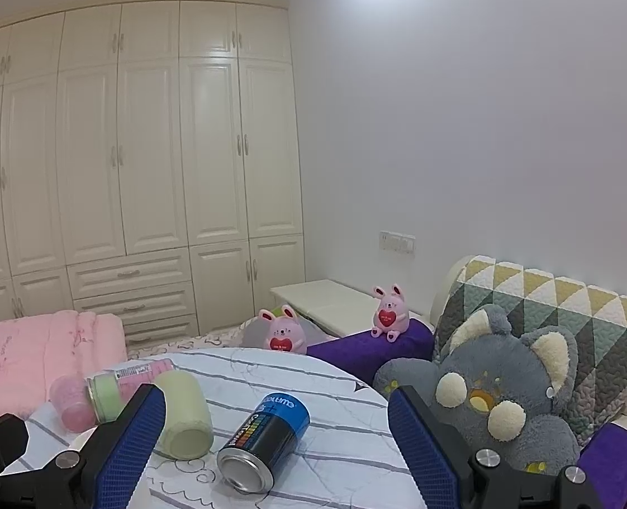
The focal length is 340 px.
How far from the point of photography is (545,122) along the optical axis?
0.843m

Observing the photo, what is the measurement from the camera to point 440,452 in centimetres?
7.6

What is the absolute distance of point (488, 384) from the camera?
0.705 metres

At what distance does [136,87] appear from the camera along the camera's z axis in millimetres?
1758

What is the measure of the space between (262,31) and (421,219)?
5.864 ft

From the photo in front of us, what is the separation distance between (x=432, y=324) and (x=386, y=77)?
112.2cm

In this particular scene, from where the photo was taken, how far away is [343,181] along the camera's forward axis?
6.227 feet

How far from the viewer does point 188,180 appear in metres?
2.000

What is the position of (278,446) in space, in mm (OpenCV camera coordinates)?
(-32, 188, 302)

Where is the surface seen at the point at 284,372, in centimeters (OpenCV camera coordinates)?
(-4.6, 19.3, 53.9)

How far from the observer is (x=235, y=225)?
217.7 cm

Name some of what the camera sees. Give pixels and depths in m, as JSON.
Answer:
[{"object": "blue can", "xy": [264, 443], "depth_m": 0.294}, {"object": "white cup", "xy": [140, 504], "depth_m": 0.238}]

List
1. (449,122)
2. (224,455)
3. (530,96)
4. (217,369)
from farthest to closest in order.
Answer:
(449,122) > (530,96) > (217,369) > (224,455)

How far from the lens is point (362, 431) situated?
38.6cm

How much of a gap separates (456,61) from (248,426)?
1.357 metres

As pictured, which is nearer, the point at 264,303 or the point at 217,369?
the point at 217,369

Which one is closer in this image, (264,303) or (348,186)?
(348,186)

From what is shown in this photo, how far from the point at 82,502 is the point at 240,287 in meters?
2.231
